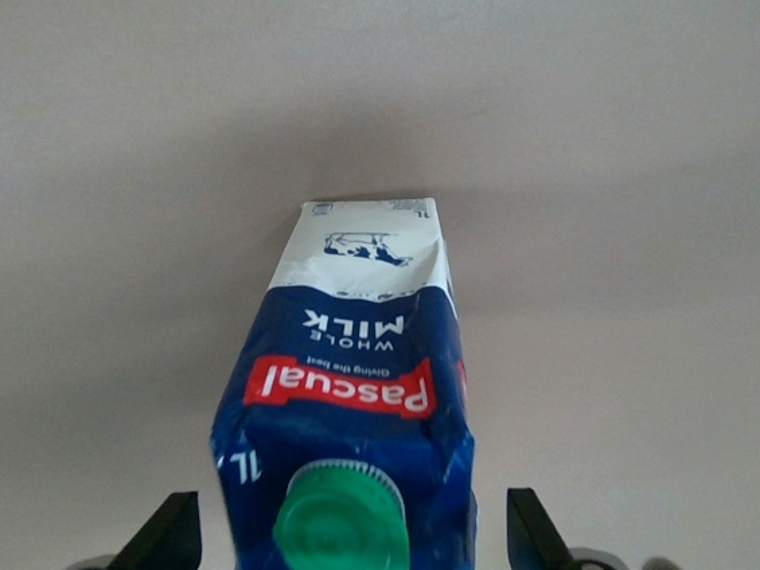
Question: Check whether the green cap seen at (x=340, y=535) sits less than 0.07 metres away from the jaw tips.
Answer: yes

